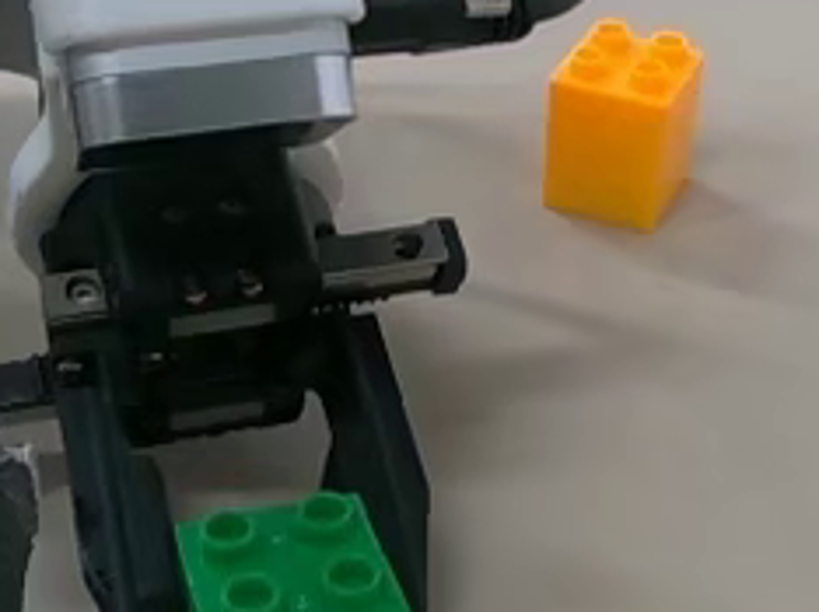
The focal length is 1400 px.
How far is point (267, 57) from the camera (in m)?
0.20
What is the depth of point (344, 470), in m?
0.25
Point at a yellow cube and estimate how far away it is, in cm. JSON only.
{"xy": [624, 92], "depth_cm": 32.2}
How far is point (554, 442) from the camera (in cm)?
28.2
